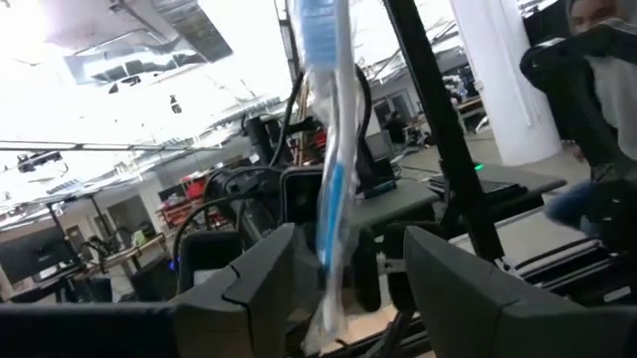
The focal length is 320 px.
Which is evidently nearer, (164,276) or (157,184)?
(164,276)

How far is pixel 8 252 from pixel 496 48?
5358 millimetres

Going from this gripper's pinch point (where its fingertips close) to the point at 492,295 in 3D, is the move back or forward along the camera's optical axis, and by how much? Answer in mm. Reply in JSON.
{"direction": "back", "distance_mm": 48}

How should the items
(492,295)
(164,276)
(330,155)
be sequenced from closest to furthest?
1. (492,295)
2. (330,155)
3. (164,276)

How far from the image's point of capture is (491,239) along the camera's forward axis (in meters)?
0.530

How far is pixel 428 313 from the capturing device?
0.087 meters

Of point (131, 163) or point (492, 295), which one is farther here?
point (131, 163)

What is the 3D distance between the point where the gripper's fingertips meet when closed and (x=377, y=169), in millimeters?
1057

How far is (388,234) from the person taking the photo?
0.820 ft

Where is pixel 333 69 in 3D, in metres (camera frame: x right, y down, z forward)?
(0.004, -0.039, 0.112)

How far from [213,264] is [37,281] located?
13.707ft

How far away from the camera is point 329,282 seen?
153mm

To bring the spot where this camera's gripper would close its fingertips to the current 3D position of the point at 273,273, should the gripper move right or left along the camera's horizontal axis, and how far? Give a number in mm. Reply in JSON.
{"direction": "left", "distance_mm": 21}

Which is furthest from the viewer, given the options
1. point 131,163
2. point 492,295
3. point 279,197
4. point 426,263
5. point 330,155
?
point 131,163

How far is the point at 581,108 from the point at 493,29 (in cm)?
349.0

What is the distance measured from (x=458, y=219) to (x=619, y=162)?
0.278 m

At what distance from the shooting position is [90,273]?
144.16 inches

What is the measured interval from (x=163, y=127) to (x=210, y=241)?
5.070 metres

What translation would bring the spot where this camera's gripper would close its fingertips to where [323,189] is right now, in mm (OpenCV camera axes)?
(-9, -16, 25)

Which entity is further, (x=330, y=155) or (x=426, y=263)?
(x=330, y=155)

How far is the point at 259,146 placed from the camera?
3.102ft

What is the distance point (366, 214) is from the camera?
3.222 feet

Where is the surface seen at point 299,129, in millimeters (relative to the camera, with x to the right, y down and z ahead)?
(-81, -191, 1181)

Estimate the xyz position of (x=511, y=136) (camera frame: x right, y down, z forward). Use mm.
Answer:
(2147, -513, 3625)

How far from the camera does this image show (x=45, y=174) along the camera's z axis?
4.266m

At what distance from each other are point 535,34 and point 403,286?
14.355 feet

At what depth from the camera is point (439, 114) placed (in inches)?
19.83
